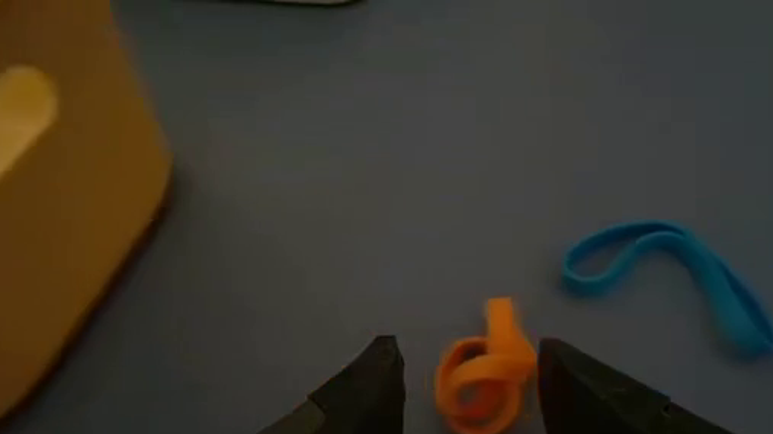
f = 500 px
Q: To get my fingers lined up with the yellow bin at (52,145), which way and how far do I move sideways?
A. left 98 mm B. right 98 mm
A: A.
Q: on the wrist cam picture how far up or down is the yellow bin at (52,145) from where the fingers aim
A. down 46 mm B. up 46 mm
A: B.
Q: Is the gripper going to be short of the yellow bin at (52,145) even after moving 10 mm in the direction it points?
A. No B. Yes
A: B.
